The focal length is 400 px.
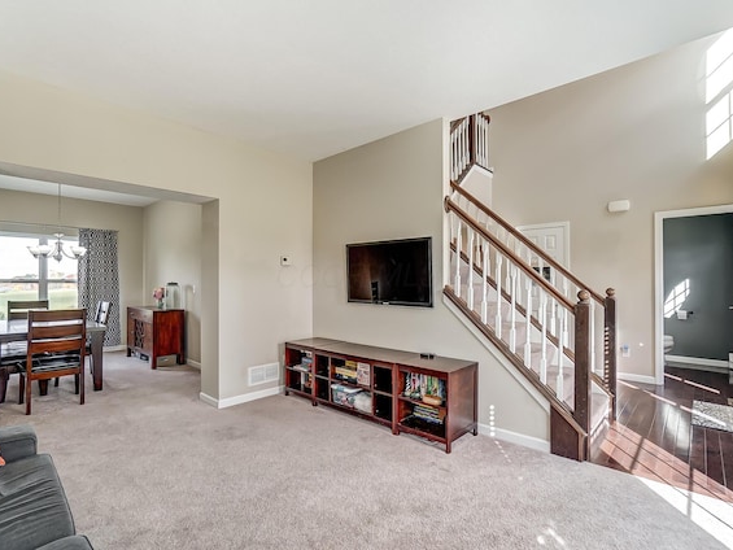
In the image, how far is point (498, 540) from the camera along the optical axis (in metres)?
1.92

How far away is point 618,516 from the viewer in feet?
6.95

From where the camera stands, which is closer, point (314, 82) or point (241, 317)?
point (314, 82)

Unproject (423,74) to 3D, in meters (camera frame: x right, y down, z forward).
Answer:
(0.40, -1.41, 2.84)

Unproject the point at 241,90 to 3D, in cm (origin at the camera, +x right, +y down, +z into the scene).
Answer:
(-95, -140, 302)

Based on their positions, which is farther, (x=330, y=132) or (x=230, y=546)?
(x=330, y=132)

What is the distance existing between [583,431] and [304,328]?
3.00m

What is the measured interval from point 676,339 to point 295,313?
569 centimetres

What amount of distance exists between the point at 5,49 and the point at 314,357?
126 inches

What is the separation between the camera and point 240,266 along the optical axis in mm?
4124

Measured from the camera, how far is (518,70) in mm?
2809

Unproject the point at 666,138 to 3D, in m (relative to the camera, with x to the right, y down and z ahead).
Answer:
(3.41, -1.56, 4.67)

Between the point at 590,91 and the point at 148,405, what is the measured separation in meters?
6.30

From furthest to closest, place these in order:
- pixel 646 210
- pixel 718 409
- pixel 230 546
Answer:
pixel 646 210
pixel 718 409
pixel 230 546

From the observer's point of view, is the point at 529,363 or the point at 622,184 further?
the point at 622,184

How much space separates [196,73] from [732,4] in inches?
123

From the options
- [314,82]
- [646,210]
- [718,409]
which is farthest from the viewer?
[646,210]

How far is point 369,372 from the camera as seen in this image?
351cm

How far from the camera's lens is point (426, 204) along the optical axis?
371 centimetres

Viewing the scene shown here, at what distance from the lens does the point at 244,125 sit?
3.69 metres

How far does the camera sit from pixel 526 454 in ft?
9.42

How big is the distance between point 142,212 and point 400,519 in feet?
24.0

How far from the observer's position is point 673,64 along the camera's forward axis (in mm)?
4630
